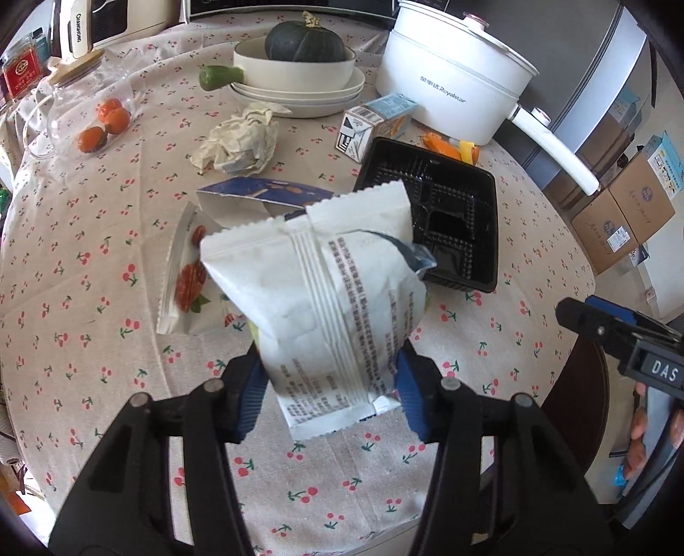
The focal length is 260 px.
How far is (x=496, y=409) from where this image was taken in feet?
0.214

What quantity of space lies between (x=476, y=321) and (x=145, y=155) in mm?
356

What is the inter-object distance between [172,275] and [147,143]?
0.211m

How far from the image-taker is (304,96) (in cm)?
22.7

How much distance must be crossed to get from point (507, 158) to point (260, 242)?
1.560ft

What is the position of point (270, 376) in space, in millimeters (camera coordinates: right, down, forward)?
(-24, 43, 98)

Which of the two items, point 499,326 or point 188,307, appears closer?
point 188,307

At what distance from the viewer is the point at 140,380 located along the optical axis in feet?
0.420

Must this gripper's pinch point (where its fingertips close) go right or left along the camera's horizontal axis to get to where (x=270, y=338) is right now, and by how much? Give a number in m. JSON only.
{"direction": "left", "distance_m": 0.020}

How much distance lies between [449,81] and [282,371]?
0.351 metres

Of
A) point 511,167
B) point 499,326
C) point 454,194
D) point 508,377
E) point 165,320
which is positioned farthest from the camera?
point 511,167

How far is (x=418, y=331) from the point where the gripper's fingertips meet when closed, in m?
0.078

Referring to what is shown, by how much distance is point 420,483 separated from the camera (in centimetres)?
12.4

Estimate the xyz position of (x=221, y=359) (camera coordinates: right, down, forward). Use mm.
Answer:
(-68, 57, 149)

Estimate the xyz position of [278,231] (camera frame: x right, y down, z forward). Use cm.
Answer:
(-1.7, -1.2, 8.3)

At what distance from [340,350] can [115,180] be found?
0.906ft

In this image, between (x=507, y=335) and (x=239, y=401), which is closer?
(x=239, y=401)

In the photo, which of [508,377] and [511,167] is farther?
[511,167]

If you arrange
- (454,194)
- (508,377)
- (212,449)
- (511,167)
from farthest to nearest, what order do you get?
(511,167)
(454,194)
(508,377)
(212,449)

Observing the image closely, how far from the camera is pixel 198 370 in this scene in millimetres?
142

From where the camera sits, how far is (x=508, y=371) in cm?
16.5

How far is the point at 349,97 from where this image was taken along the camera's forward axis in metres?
0.255

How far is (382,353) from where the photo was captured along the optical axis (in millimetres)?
100

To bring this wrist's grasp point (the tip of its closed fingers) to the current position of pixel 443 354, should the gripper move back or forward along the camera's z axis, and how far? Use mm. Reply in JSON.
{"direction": "forward", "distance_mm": 38}

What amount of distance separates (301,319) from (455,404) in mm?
56

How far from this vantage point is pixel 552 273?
237 mm

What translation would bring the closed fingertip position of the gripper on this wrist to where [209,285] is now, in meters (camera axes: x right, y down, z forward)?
(-0.077, -0.025, 0.026)
